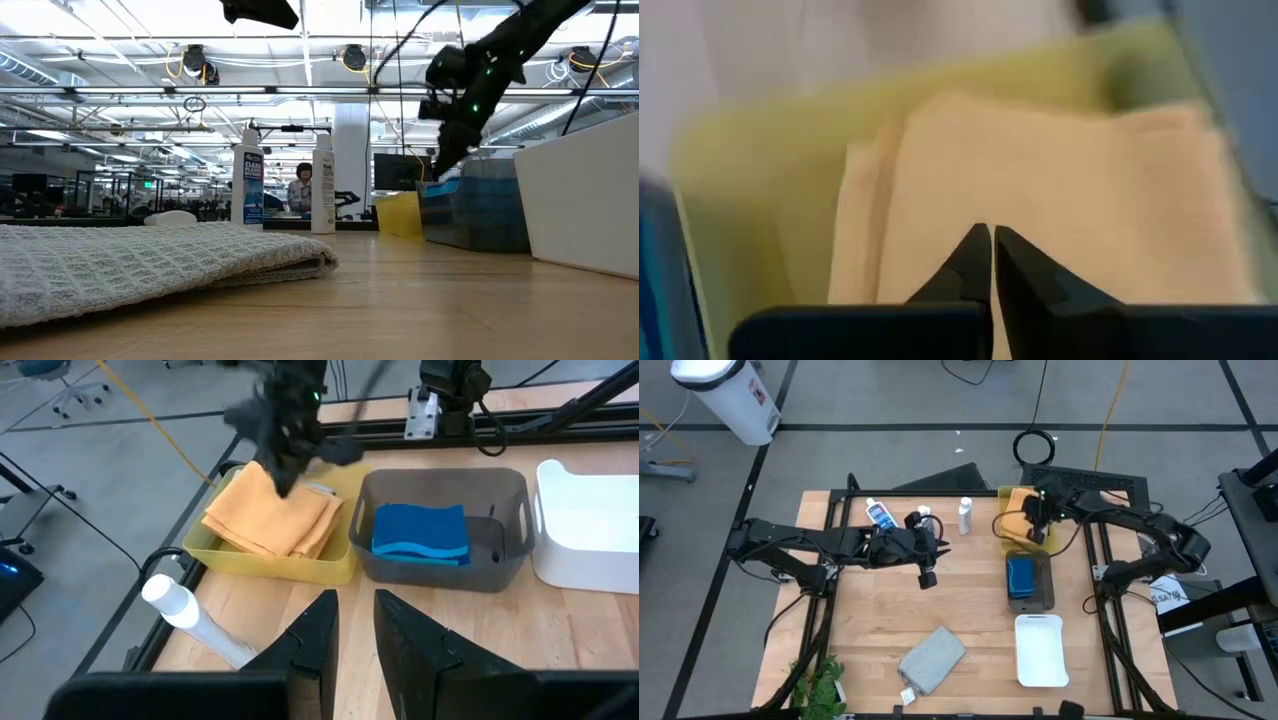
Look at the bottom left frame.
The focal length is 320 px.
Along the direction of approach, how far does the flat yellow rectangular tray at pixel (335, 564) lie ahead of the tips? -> 26.3 cm
